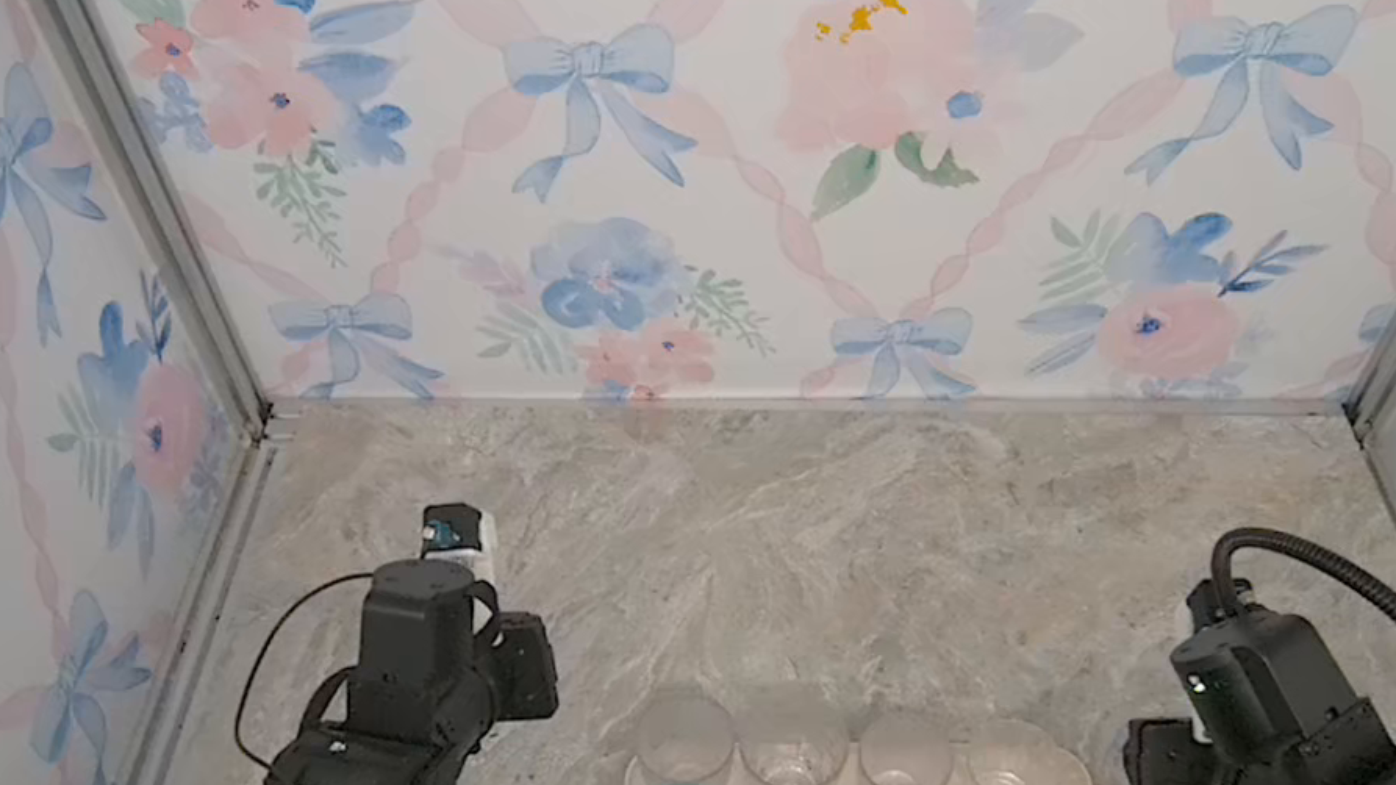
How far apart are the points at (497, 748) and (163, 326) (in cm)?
53.5
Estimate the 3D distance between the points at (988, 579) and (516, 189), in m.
0.577
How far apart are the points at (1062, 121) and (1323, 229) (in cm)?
30.0
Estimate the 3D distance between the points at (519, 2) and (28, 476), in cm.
53.6
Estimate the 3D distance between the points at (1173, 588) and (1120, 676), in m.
0.117
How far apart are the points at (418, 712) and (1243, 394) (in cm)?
101.2
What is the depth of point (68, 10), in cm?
91.8
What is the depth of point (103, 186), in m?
1.015
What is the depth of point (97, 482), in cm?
100.3
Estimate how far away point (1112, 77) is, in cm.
101.9
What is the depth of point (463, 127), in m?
1.041
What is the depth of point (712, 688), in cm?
103.2
